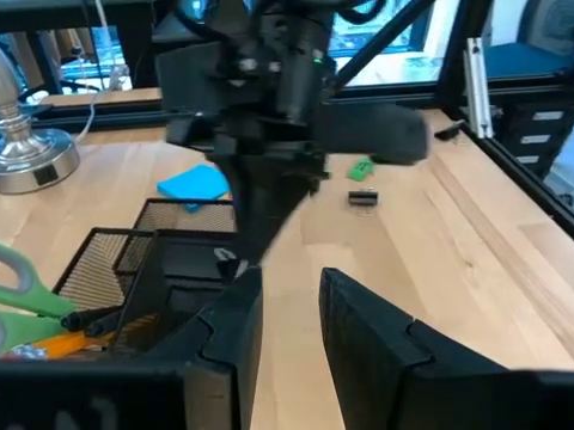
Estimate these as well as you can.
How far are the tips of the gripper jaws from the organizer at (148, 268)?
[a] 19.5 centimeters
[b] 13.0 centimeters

a

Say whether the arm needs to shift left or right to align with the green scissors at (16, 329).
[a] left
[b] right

a

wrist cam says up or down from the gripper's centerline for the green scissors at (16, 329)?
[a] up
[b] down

b

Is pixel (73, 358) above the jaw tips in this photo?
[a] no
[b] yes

a

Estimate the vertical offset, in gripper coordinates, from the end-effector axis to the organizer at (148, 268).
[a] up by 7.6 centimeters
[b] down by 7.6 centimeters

b

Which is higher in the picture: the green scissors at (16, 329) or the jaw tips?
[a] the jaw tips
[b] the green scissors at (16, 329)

a

